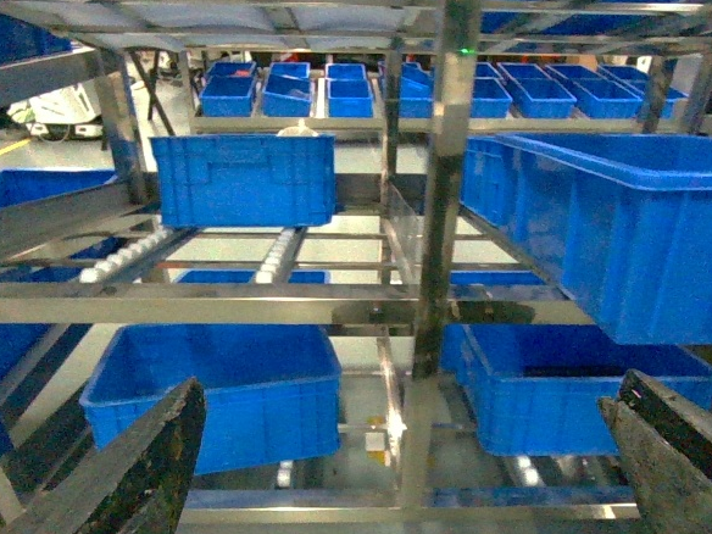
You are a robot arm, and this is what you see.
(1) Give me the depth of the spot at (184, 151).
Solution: It's 87.1 cm away.
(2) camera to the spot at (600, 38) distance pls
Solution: Around 96.6 cm.
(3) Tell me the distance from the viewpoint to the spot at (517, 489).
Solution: Roughly 84.4 cm.
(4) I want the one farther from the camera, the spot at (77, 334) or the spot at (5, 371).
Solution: The spot at (77, 334) sits farther back.
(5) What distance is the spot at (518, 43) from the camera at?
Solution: That's 99.6 cm.
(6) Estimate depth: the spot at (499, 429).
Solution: Roughly 89.7 cm.
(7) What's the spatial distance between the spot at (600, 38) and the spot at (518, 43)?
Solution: Estimated: 15.4 cm.
